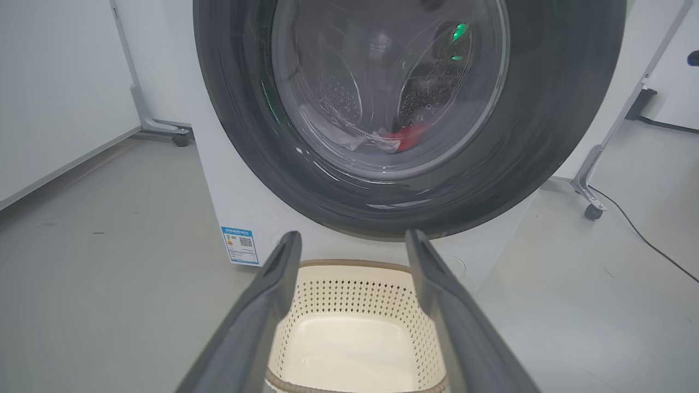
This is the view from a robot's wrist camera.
Input: Estimate the camera's range to pixel (451, 167).
(A) 56 centimeters
(B) 139 centimeters
(C) 88 centimeters
(D) 35 centimeters
Output: D
Input: Please report how much more distance separates the camera from the basket at (355, 295) than from the black-rimmed washing machine door at (546, 136).
(A) 8 centimeters
(B) 19 centimeters
(C) 12 centimeters
Output: B
Input: camera distance: pixel (93, 113) less than pixel (599, 65)?
(A) No
(B) Yes
Output: A
Input: How far does pixel (58, 278) lie from the point of view of this shot?
(A) 22 centimeters
(B) 47 centimeters
(C) 11 centimeters
Output: B
Input: Range to pixel (321, 284)?
(A) 292 centimeters
(B) 158 centimeters
(C) 85 centimeters
(D) 46 centimeters
Output: D
Input: Between the basket at (355, 295) and the black-rimmed washing machine door at (546, 136), what's the distance?
(A) 17 centimeters
(B) 36 centimeters
Output: B
Input: Range to pixel (180, 130)?
(A) 98 centimeters
(B) 66 centimeters
Output: A
Input: If I'm looking through this camera, how far away is pixel (105, 196)?
(A) 66 centimeters
(B) 111 centimeters
Output: A
